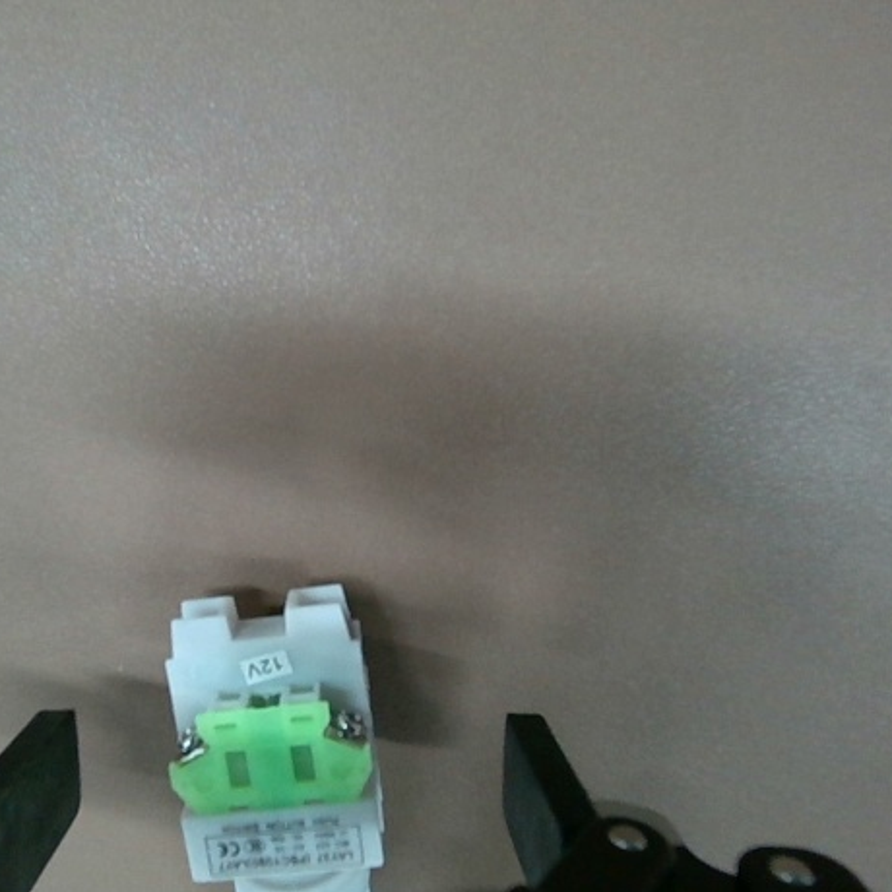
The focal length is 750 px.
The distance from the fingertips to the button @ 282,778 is 2.8 cm.
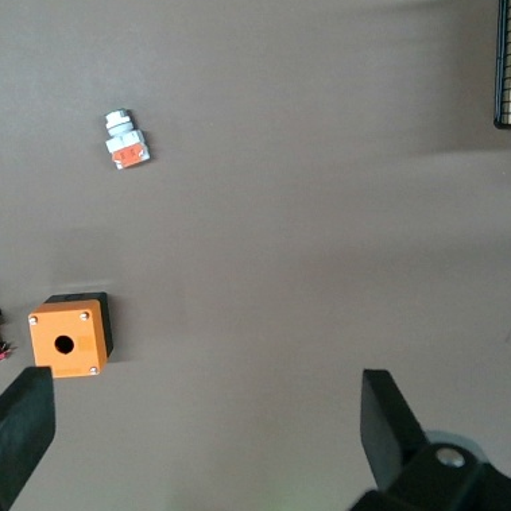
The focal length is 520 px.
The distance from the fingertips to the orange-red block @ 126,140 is 44.6 cm.
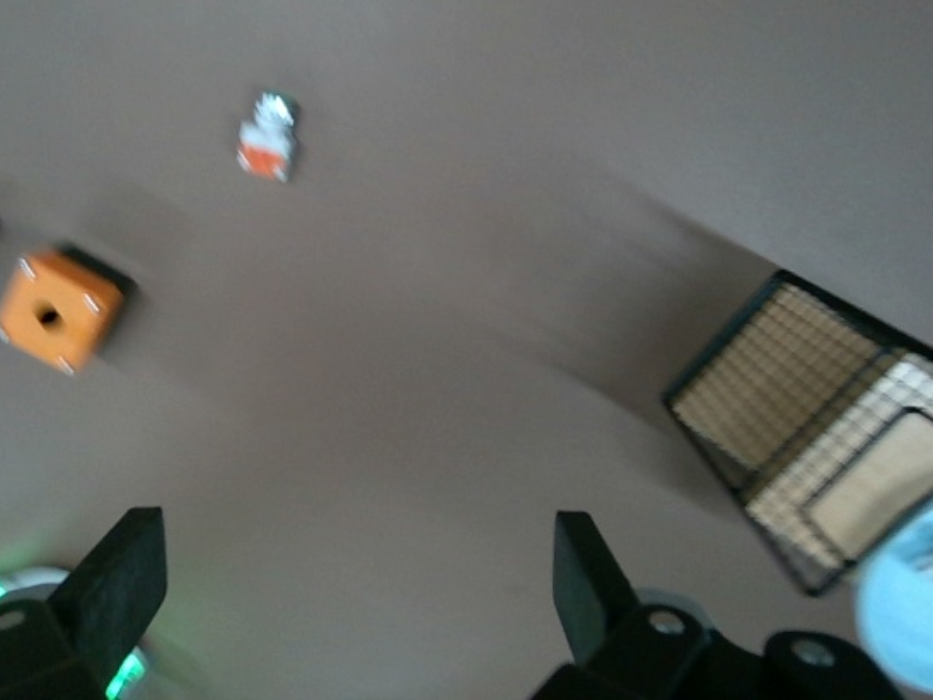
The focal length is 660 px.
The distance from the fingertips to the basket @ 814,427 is 41.4 cm.
